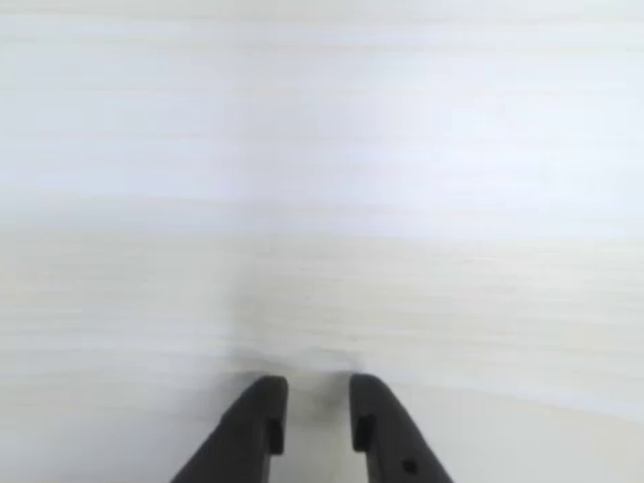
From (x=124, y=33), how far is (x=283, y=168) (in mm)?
59

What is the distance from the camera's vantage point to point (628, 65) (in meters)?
0.142

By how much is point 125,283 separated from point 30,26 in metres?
0.078

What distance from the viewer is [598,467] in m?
0.144

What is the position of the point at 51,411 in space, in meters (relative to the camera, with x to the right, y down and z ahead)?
(-0.080, 0.050, 0.130)

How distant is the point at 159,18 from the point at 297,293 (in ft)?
0.285

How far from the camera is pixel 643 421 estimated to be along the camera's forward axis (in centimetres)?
14.4

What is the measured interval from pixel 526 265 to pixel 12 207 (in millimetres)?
147

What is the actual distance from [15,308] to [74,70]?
7.1 centimetres

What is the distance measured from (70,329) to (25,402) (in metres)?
0.026

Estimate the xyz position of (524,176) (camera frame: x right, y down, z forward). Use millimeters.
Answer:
(56, -18, 140)

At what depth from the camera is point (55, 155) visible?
12.8 cm

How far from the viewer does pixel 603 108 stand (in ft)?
0.464

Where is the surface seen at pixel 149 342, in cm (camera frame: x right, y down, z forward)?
(-5.0, 2.9, 13.2)

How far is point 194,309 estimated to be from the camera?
13.3cm

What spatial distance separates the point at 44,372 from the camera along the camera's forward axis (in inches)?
5.11

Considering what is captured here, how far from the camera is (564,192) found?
0.462ft

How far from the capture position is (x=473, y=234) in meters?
0.139
